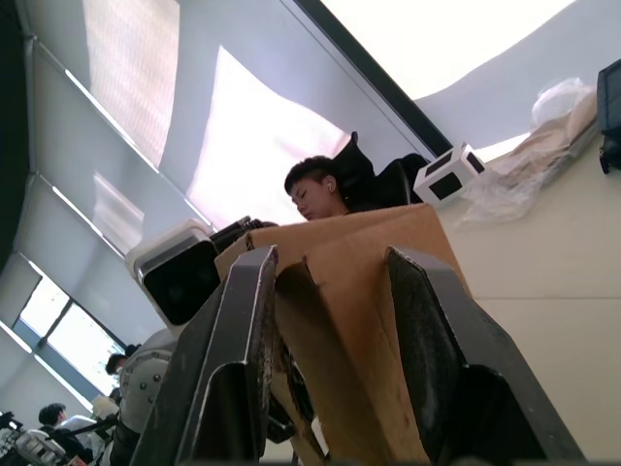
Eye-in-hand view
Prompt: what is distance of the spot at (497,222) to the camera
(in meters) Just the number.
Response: 0.524

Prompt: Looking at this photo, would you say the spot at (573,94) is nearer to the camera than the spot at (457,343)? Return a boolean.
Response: false

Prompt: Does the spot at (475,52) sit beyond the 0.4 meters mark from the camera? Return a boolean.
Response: true

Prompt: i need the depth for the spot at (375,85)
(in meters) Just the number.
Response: 1.078

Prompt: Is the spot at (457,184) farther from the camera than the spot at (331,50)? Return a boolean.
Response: false

